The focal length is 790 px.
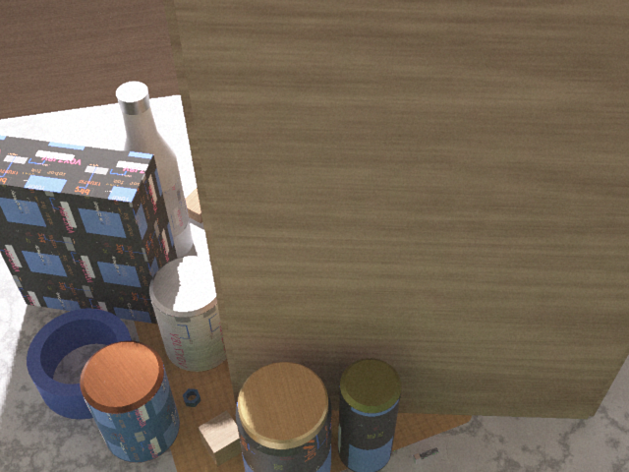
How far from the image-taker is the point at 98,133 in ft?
3.522

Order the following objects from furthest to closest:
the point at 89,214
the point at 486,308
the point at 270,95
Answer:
the point at 89,214
the point at 486,308
the point at 270,95

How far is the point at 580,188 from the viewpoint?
53.9 cm

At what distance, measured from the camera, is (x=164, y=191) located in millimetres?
845

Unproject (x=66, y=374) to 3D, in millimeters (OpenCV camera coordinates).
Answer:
(-261, 145, 836)

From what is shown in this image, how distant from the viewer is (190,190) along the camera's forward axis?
3.296 ft

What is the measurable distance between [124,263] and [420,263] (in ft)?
1.076

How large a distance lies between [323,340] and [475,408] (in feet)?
0.630

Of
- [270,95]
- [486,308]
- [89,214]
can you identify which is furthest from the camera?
[89,214]

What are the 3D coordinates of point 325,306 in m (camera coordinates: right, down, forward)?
(0.009, 0.059, 0.662)

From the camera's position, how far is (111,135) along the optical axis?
1.071m

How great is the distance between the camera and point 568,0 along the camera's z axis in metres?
0.428

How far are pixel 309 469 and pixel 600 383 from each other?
0.288 meters

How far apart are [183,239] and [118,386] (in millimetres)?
253

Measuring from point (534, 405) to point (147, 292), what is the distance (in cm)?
41.0

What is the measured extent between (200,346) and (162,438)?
0.095m

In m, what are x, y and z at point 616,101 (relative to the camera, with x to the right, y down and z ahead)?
(0.186, -0.082, 0.480)

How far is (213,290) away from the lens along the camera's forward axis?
2.516 ft

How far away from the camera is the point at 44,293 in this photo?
2.844ft

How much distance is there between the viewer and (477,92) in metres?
0.480

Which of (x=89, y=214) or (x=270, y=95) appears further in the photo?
(x=89, y=214)
